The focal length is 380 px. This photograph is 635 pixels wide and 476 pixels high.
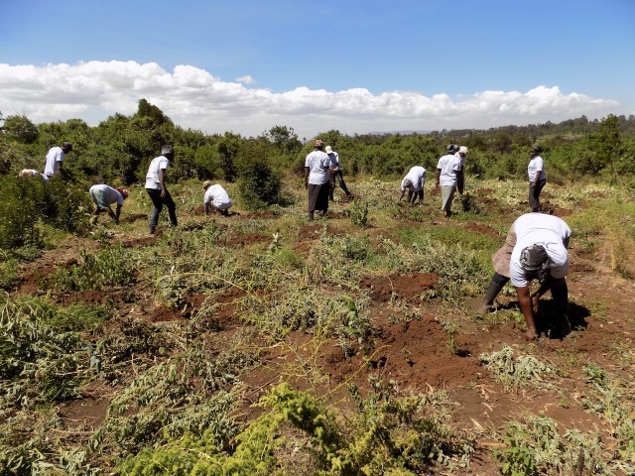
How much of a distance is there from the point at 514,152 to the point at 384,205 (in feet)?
50.7

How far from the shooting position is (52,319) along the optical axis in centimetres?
332

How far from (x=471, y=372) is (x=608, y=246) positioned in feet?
13.5

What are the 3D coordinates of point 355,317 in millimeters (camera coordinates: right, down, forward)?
(348, 727, 3502)

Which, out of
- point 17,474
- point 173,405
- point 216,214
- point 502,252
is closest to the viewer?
point 17,474

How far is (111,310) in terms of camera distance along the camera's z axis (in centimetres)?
393

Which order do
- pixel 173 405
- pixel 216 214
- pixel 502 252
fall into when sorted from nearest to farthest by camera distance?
pixel 173 405, pixel 502 252, pixel 216 214

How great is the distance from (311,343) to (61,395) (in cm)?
200

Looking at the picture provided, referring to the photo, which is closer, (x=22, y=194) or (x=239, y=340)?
(x=239, y=340)

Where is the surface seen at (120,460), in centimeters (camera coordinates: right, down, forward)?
(-113, 128, 221)

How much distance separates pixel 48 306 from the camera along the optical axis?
349 cm

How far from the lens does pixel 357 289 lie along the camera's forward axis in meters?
4.56

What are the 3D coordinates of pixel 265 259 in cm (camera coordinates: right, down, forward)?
(-68, 28, 500)

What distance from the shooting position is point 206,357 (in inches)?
127

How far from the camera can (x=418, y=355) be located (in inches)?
135

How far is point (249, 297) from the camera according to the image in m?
4.19

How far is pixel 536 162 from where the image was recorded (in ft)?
25.7

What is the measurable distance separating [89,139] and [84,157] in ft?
10.1

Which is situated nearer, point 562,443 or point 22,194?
point 562,443

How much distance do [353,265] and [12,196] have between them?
201 inches

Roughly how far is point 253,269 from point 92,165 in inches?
569

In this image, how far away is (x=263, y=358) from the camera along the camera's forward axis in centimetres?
342
